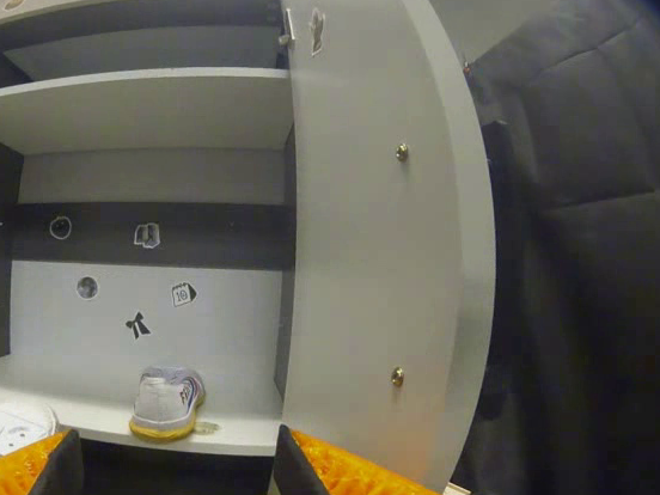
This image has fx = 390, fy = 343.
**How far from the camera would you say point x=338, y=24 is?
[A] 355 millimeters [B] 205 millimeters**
[B]

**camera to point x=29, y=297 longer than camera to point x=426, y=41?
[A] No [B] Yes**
[B]

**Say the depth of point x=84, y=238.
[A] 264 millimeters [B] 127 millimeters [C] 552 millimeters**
[C]

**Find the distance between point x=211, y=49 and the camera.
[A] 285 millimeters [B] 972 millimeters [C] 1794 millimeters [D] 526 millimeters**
[D]

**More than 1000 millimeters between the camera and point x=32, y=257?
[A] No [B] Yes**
[A]

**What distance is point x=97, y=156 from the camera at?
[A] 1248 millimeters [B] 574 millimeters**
[B]

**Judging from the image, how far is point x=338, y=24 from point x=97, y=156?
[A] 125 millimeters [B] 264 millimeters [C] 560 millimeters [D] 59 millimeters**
[C]

